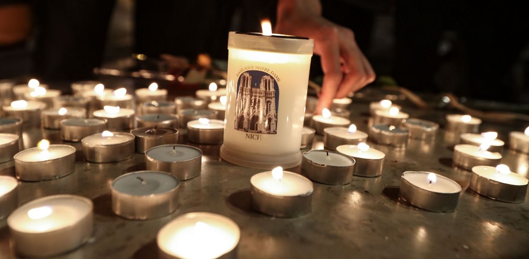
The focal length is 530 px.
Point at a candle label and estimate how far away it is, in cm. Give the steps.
Pixel: (257, 102)
Opposite edges: (255, 139), (259, 67)
Apparent size = √((259 - 255)² + (139 - 67)²) = 72 px
True size ≈ 5.0 cm
Depth = focal length × true size / apparent size = 530 × 5.0 / 72 = 36.8 cm
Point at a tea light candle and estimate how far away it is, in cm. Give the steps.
Pixel: (144, 195)
Opposite edges: (112, 198), (176, 192)
Apparent size = √((176 - 112)² + (198 - 192)²) = 64 px
True size ≈ 3.8 cm
Depth = focal length × true size / apparent size = 530 × 3.8 / 64 = 31.5 cm
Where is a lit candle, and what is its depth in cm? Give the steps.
Pixel: (265, 99)
Opposite edges: (259, 166), (268, 21)
Apparent size = √((268 - 259)² + (166 - 21)²) = 145 px
True size ≈ 10.3 cm
Depth = focal length × true size / apparent size = 530 × 10.3 / 145 = 37.6 cm
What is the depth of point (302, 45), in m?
0.355
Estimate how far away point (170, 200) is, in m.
0.311
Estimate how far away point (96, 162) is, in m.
0.387
